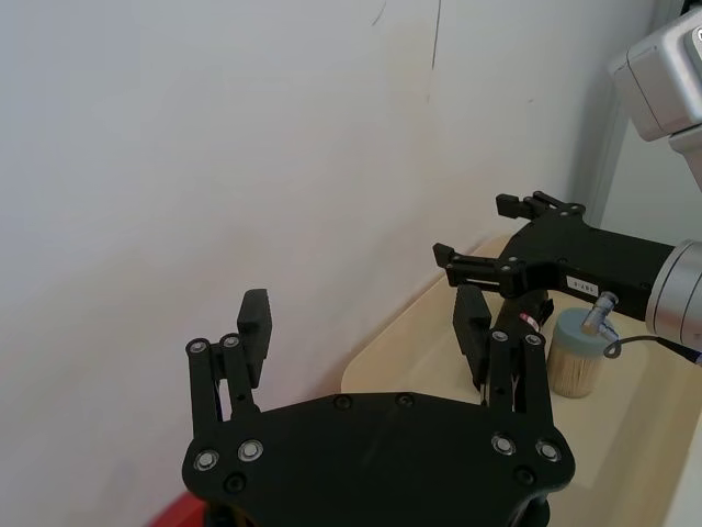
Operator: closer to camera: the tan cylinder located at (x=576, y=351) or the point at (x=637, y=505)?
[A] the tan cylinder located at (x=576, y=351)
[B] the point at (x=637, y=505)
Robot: B
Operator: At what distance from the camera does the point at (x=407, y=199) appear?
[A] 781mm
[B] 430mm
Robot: B
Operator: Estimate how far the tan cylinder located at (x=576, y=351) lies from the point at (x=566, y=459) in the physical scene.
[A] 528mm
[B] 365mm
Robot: B
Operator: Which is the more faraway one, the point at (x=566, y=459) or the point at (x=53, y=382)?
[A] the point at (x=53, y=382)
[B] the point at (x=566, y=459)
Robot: A
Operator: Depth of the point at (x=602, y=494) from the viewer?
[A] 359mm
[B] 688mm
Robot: A
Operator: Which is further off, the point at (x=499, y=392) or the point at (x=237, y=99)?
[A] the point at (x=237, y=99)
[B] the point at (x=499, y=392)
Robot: A
